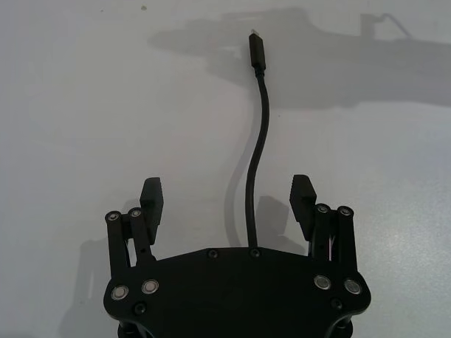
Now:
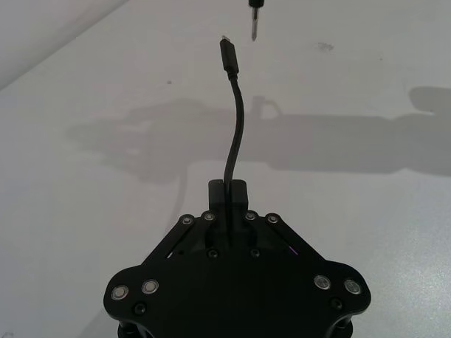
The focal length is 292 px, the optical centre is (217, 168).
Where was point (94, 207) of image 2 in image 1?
[50, 158]
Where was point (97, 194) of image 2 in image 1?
[53, 142]
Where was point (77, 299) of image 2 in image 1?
[27, 272]
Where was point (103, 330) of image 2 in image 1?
[59, 309]
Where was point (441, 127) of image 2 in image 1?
out of view
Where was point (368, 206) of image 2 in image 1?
[385, 168]
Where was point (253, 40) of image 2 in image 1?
out of view
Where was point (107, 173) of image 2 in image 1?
[66, 117]
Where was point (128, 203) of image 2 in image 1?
[92, 154]
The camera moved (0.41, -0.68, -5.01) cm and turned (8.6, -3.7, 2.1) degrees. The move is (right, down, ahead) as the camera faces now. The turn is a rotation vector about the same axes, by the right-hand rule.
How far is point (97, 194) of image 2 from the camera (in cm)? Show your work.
In image 1: (53, 142)
Lens distortion: small
Corrected for the turn = (53, 142) rotated by (-8.6, 3.7, -2.1) degrees = (77, 192)
Parallax in x = 77 − 97 = -20 px
Pixels from centre = 77 − 217 = -140 px
Depth = (focal length × move right − pixels from centre × move ahead) ÷ parallax = (292 × 0.41 − (-140) × (-5.01)) ÷ (-20) = (119.72 − 701.4) ÷ (-20) = -581.68 ÷ (-20) = 29.1 cm
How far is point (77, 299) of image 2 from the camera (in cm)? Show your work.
In image 1: (27, 272)
Lens distortion: small
Corrected for the turn = (27, 272) rotated by (-8.6, 3.7, -2.1) degrees = (46, 326)
Parallax in x = 46 − 77 = -31 px
Pixels from centre = 46 − 217 = -171 px
Depth = (focal length × move right − pixels from centre × move ahead) ÷ parallax = (292 × 0.41 − (-171) × (-5.01)) ÷ (-31) = (119.72 − 856.71) ÷ (-31) = -736.99 ÷ (-31) = 23.8 cm
